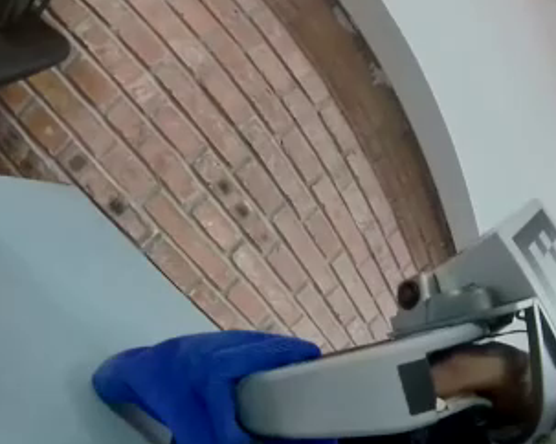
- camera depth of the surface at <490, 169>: 26.7 in
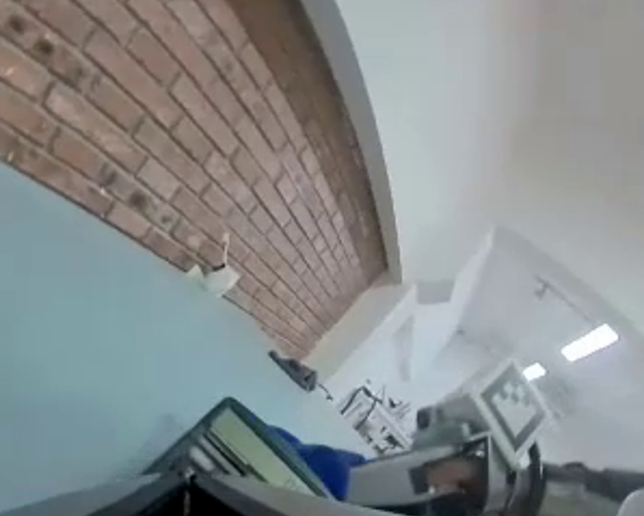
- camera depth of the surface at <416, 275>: 77.4 in
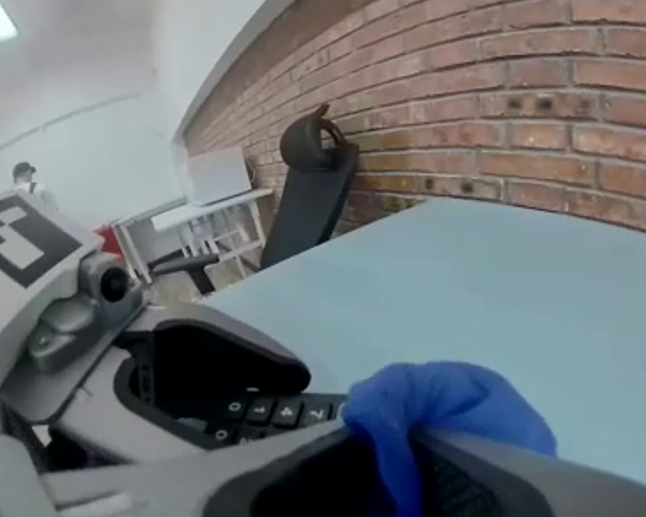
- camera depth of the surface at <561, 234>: 12.6 in
